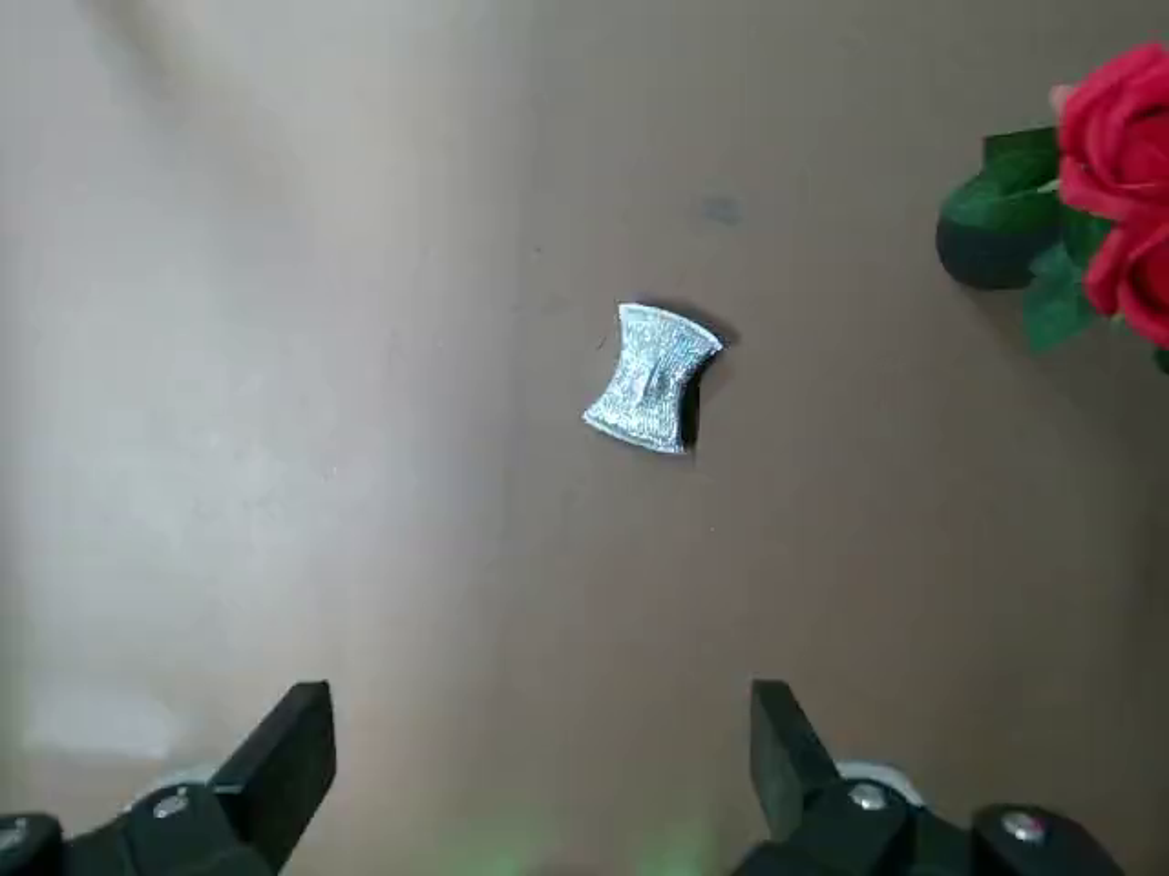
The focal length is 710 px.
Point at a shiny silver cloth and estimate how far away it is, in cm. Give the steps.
Location: (667, 347)
Edge pixels: (632, 441), (675, 315)
Size in the image = sqrt((675 - 632)^2 + (441 - 315)^2) = 133 px
Actual size: about 11.8 cm
Distance from the camera = focal length * actual size / size in the image = 710 * 11.8 / 133 = 63.0 cm
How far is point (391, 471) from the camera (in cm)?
67.6
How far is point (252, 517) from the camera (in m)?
0.698
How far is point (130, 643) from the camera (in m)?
0.735
